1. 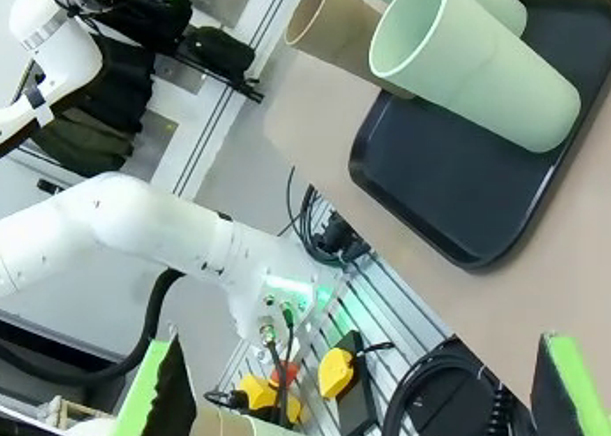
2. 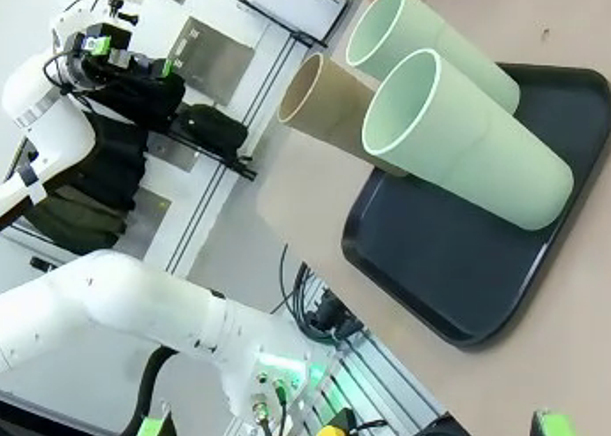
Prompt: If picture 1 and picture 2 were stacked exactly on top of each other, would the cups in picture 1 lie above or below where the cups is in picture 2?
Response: Above.

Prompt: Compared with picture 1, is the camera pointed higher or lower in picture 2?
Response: Higher.

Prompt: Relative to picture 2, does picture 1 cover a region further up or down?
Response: Down.

